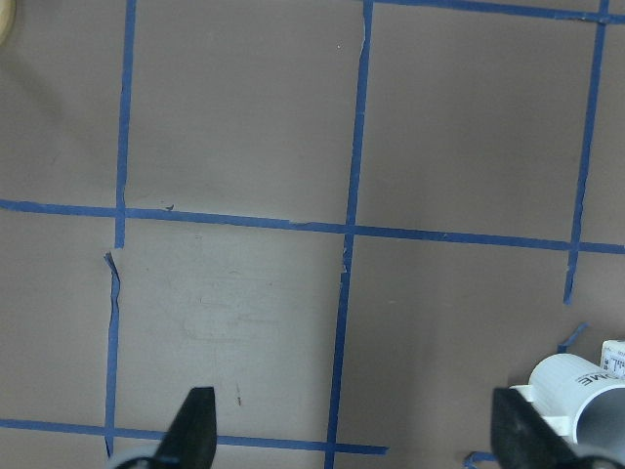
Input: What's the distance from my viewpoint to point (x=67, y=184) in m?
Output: About 0.468 m.
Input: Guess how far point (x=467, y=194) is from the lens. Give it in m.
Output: About 0.475 m.
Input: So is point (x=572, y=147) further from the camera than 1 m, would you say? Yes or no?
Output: No.
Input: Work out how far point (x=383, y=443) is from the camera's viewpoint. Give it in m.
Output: About 0.493 m.
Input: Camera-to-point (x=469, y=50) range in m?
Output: About 0.464 m.
